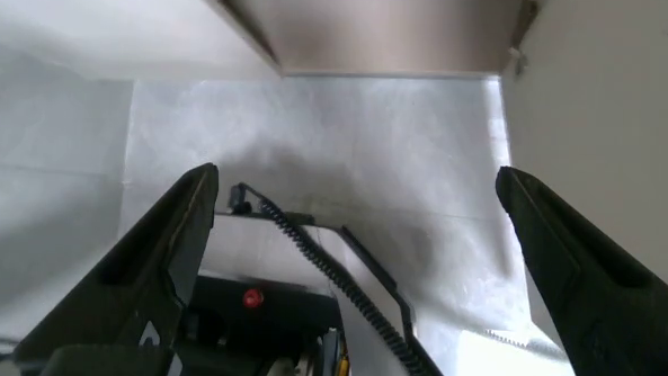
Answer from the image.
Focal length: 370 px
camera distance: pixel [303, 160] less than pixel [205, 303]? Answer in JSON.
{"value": false}
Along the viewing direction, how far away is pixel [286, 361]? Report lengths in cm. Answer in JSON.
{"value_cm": 56.0}
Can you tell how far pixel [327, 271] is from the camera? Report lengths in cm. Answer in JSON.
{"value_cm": 51.9}
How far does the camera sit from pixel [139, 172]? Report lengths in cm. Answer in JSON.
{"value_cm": 88.8}
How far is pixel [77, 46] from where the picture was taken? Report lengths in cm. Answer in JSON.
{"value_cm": 60.3}
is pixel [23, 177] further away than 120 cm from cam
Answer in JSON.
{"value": false}
